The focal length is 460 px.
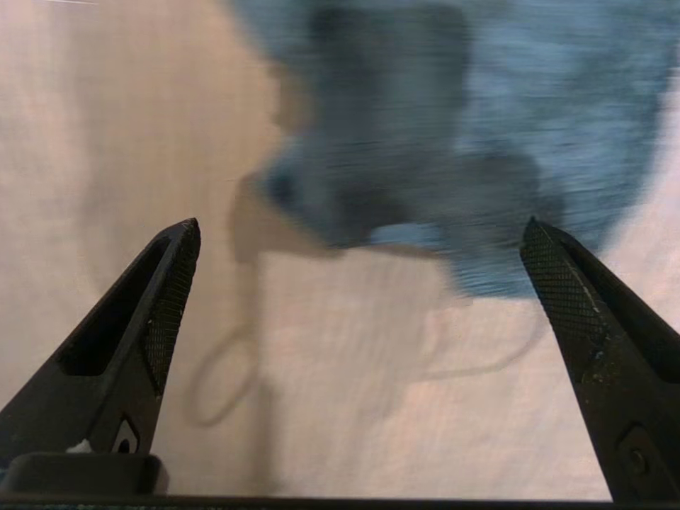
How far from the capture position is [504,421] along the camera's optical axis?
290mm

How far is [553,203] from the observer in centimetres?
21.1

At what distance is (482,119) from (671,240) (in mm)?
114

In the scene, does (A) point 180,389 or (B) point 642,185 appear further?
(A) point 180,389

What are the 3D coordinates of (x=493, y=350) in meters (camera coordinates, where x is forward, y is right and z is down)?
(0.259, 0.085, 0.054)

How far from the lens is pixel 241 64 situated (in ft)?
0.606

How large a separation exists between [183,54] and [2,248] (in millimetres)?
152

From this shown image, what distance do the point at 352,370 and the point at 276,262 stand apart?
0.279 feet

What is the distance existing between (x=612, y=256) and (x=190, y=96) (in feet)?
0.694

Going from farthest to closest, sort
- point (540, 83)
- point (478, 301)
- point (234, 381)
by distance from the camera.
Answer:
point (234, 381) > point (478, 301) > point (540, 83)

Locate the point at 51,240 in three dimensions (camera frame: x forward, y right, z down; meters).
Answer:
(0.233, -0.153, -0.008)

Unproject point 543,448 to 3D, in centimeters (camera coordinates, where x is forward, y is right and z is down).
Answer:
(30.2, 13.3, 12.7)

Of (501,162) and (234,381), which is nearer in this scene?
(501,162)

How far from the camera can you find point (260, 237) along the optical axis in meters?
0.227

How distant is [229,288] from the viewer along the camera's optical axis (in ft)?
0.801

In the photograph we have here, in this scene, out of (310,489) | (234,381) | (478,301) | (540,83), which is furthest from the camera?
(310,489)

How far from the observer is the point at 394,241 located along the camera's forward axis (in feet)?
0.736

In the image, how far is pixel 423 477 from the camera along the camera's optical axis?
324 millimetres

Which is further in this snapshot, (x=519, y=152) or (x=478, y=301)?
(x=478, y=301)

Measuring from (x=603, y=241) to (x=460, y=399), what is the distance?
0.407 ft

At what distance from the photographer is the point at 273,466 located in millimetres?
326

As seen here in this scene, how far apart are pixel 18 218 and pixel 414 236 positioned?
20.2 centimetres

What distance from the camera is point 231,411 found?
296 millimetres
